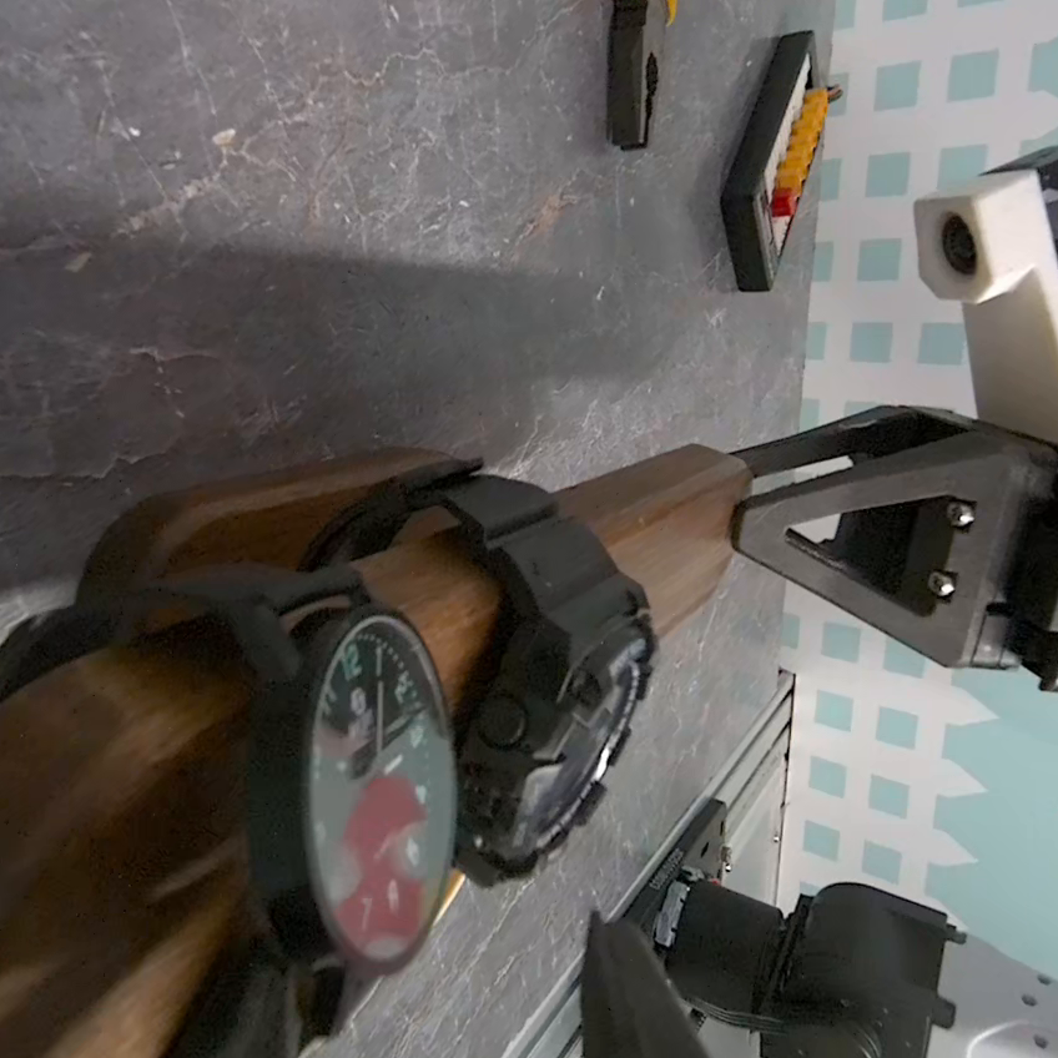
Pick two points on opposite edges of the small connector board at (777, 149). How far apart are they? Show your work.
Physical span: about 15.2 cm
Edge pixels: (737, 279), (813, 36)
Span in pixels = sqrt((813 - 737)^2 + (279 - 36)^2) = 255 px
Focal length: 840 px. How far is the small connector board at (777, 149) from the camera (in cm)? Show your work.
Distance from the camera = focal length * physical span / span in pixels = 840 * 15.2 / 255 = 50.1 cm
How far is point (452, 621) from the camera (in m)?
0.134
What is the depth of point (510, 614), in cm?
14.5
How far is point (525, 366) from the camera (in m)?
0.313
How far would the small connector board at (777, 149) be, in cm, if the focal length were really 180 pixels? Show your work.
Distance from the camera = focal length * physical span / span in pixels = 180 * 15.2 / 255 = 10.7 cm
